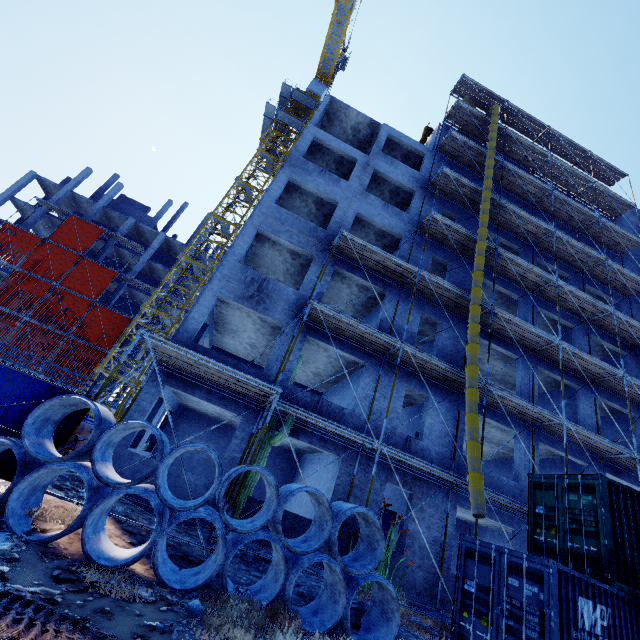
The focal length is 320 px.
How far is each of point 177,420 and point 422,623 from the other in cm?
1441

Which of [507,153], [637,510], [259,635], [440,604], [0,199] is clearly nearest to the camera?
[259,635]

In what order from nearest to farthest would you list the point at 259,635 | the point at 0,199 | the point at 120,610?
the point at 120,610 → the point at 259,635 → the point at 0,199

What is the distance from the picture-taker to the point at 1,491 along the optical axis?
6.10 meters

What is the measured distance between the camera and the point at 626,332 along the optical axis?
754 inches

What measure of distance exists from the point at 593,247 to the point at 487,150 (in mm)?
11365

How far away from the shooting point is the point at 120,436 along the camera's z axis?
6969 millimetres

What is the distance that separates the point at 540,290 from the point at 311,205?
14.2 meters

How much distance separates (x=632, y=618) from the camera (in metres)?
7.70

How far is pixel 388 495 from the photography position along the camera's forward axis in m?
16.1

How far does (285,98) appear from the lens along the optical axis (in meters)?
36.6

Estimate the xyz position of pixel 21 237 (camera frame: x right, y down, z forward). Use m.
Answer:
(-30.37, -8.40, 32.56)

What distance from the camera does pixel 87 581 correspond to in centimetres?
462

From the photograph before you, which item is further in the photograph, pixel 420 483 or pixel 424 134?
pixel 424 134

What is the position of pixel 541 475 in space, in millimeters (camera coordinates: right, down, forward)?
(7360, 5167, 10633)

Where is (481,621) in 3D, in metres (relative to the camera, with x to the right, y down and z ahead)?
(3.83, 7.15, 7.59)

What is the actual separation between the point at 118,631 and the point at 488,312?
16.4 meters

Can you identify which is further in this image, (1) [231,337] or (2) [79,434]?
(1) [231,337]

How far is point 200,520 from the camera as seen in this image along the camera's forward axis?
9.91 meters

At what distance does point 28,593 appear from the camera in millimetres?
4039

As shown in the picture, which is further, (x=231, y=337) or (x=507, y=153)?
(x=507, y=153)

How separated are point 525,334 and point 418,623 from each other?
42.9ft

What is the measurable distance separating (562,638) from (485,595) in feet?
5.18
